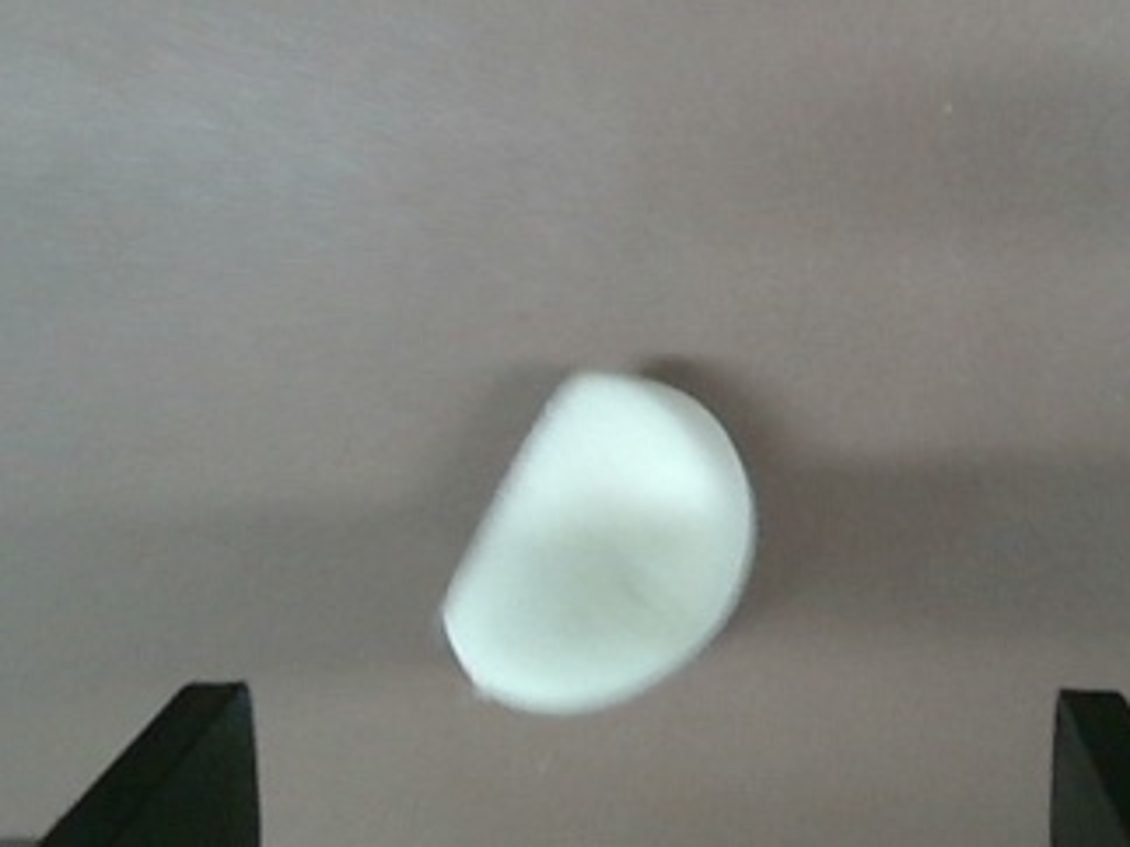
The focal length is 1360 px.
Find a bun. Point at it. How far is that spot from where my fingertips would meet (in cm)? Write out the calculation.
Where the fingertips would meet: at (653, 769), depth ≈ 16.4 cm
Bun: at (603, 540), depth ≈ 25.5 cm
Ahead = object depth − fingertip depth = 25.5 − 16.4 = 9.1 cm
Right of the fingertips ≈ -1.5 cm
Down from the fingertips ≈ -0.9 cm
Total distance = √(ahead² + right² + down²) = √(9.1² + (-1.5)² + (-0.9)²) = 9.3 cm
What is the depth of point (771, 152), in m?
0.26
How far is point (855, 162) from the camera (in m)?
0.26
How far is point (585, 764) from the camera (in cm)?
27.4
